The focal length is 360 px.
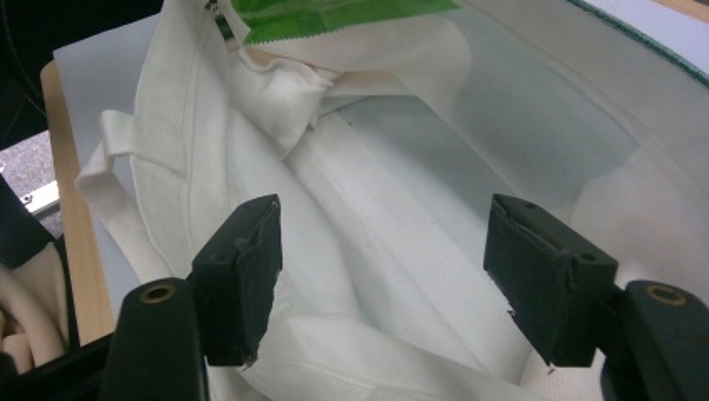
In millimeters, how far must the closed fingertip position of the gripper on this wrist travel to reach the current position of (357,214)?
128

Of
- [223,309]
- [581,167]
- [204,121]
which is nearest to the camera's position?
[223,309]

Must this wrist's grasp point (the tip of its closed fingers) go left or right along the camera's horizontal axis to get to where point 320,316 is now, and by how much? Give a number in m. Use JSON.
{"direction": "left", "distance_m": 0.023}

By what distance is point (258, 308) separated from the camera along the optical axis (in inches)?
3.08

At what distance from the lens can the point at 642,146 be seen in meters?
0.143

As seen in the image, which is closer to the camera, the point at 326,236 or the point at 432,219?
the point at 326,236

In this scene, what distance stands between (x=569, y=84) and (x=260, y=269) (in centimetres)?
15.6

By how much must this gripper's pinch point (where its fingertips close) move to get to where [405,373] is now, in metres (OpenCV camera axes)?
(0.010, 0.057, 0.020)

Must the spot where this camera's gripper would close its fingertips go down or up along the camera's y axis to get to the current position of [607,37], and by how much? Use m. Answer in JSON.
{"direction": "up", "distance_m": 0.066}

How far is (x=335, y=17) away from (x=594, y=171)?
6.68 inches

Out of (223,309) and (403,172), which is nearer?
(223,309)

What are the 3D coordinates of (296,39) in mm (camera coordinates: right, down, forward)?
(-38, -106, 239)

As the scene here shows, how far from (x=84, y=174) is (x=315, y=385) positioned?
0.177m

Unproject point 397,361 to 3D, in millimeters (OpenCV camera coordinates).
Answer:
(16, 61, 136)

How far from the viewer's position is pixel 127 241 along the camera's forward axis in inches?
9.60

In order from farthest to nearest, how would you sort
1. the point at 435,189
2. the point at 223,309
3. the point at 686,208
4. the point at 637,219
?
the point at 435,189 → the point at 637,219 → the point at 686,208 → the point at 223,309

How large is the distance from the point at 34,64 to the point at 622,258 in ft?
1.846

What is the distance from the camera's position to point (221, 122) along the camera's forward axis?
0.222 m

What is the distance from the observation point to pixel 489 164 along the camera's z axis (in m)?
0.224

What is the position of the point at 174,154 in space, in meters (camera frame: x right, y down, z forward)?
(-0.095, -0.024, 0.191)

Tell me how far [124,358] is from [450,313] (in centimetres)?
17.6

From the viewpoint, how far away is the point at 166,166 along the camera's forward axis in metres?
0.184

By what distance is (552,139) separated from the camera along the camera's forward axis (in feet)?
0.647

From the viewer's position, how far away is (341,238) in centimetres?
23.2

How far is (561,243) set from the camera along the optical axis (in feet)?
0.246

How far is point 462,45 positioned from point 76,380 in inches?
12.31

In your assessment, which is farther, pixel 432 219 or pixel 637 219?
pixel 432 219
